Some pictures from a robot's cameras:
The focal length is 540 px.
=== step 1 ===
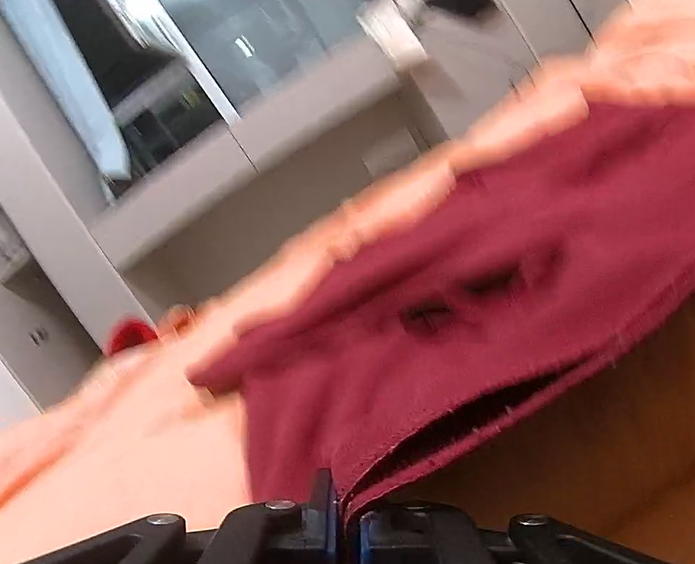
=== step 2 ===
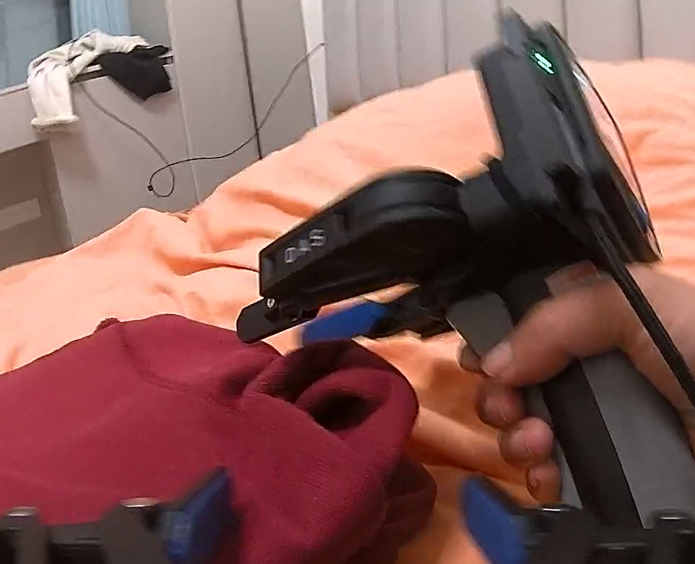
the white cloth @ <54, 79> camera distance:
1.46 metres
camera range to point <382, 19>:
1.31 metres
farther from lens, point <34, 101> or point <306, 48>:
point <306, 48>
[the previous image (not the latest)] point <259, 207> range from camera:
2.54 metres
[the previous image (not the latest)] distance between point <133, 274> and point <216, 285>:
0.51 metres
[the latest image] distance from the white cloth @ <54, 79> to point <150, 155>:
0.44 metres
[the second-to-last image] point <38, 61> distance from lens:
2.22 metres
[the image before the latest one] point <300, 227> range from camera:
2.57 metres
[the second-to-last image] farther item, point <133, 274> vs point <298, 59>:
point <298, 59>
